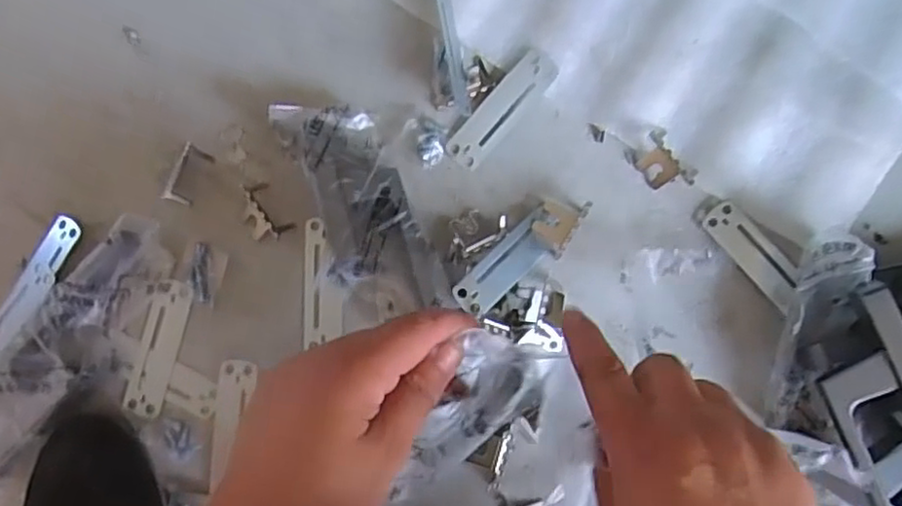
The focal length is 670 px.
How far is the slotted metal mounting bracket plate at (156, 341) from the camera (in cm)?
46.8
